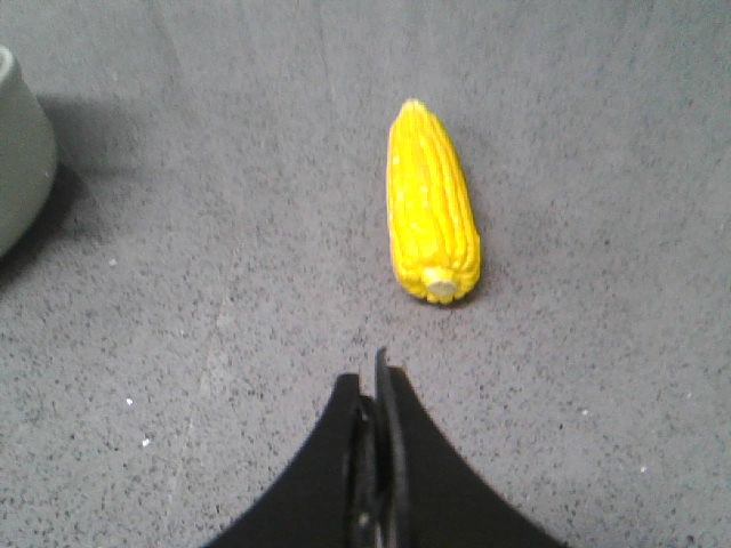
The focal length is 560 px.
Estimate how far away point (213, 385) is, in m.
0.306
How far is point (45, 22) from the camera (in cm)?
60.7
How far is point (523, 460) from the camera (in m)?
0.269
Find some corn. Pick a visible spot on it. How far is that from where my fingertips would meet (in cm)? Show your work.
Where the fingertips would meet: pixel (376, 414), depth: about 11.7 cm
Corn: pixel (435, 239), depth: about 30.5 cm
Ahead = object depth - fingertip depth = 30.5 - 11.7 = 18.8 cm
Right of the fingertips: about 3.7 cm
Down from the fingertips: about -4.4 cm
Distance = sqrt(ahead^2 + right^2 + down^2) = sqrt(18.8^2 + 3.7^2 + (-4.4)^2) = 19.7 cm
